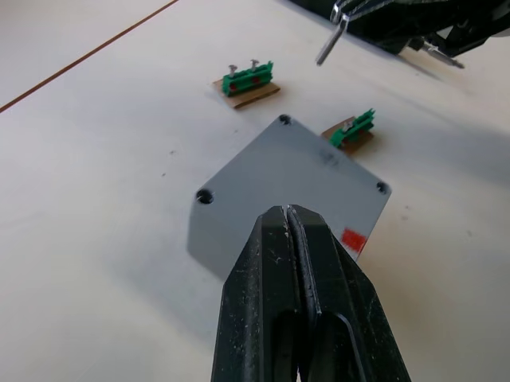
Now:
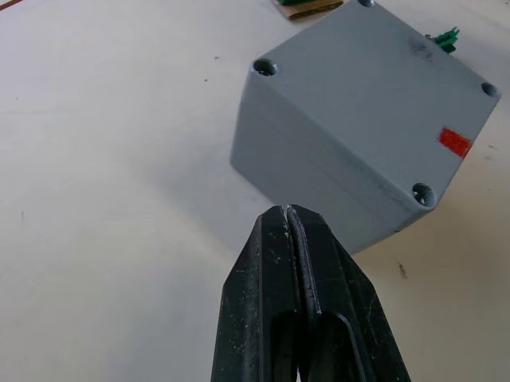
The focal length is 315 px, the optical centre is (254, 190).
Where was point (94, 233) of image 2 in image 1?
[70, 328]
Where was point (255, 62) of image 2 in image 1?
[198, 192]
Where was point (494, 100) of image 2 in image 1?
[387, 196]
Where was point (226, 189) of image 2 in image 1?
[184, 274]
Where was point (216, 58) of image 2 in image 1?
[171, 152]
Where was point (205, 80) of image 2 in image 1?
[163, 175]
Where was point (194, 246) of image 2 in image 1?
[158, 329]
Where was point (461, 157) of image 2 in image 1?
[359, 251]
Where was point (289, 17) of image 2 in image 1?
[234, 107]
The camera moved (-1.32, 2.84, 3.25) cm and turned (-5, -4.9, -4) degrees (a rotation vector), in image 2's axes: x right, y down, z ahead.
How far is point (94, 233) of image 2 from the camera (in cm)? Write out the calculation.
In image 1: (70, 328)
Lens distortion: small
Without the rotation = (70, 328) rotated by (5, 4.9, 4) degrees = (102, 280)
Parallax in y = 280 − 233 = 47 px
Pixels from centre = 280 − 190 = 90 px
Depth = (focal length × move down − pixels from centre × move ahead) ÷ parallax = (315 × 2.84 − 90 × 3.25) ÷ 47 = (894.6 − 292.5) ÷ 47 = 602.1 ÷ 47 = 12.8 cm
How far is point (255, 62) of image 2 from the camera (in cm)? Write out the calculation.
In image 1: (198, 192)
Lens distortion: small
Without the rotation = (198, 192) rotated by (5, 4.9, 4) degrees = (226, 162)
Parallax in y = 162 − 62 = 100 px
Pixels from centre = 162 − 190 = -28 px
Depth = (focal length × move down − pixels from centre × move ahead) ÷ parallax = (315 × 2.84 − (-28) × 3.25) ÷ 100 = (894.6 − (-91)) ÷ 100 = 985.6 ÷ 100 = 9.9 cm
